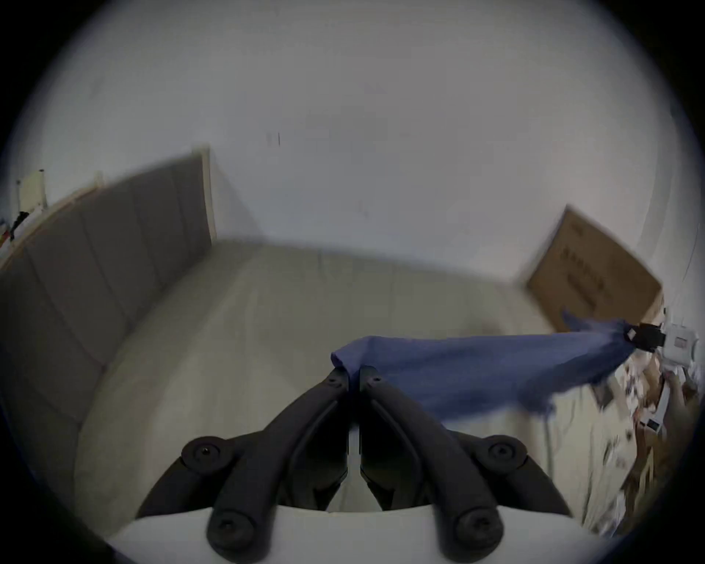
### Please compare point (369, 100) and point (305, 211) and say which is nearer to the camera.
point (369, 100)

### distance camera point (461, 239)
around 73.5 centimeters

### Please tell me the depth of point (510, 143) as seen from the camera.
around 48.3 centimeters

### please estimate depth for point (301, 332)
around 44.0 centimeters

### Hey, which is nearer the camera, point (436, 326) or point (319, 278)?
point (436, 326)

